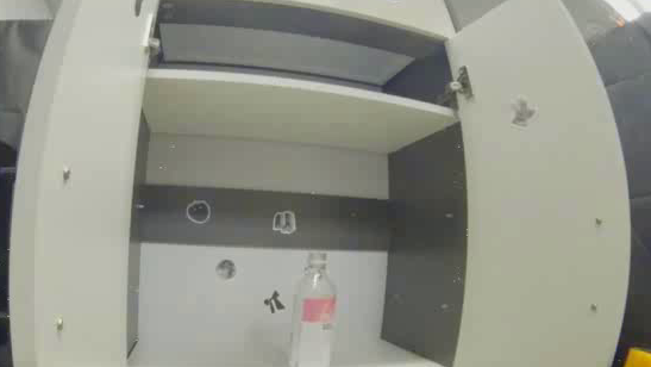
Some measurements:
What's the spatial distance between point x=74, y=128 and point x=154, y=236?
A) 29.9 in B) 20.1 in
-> B
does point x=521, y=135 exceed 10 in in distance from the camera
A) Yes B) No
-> A
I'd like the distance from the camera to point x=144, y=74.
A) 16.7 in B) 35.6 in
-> A
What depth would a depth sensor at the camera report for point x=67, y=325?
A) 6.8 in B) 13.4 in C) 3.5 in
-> A
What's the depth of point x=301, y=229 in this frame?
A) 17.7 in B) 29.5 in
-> B
